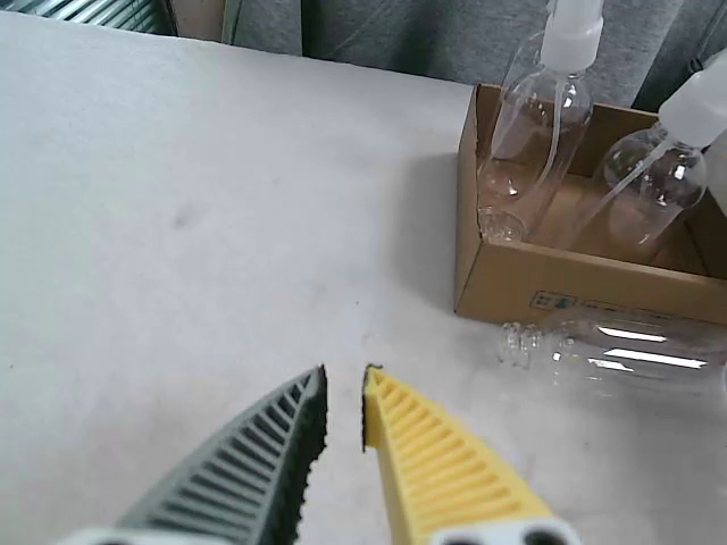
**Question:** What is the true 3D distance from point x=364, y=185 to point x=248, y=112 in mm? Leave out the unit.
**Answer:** 107

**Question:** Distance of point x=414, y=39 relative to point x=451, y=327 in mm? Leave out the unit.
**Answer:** 285

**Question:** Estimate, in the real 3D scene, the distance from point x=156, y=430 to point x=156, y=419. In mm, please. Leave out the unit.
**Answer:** 5

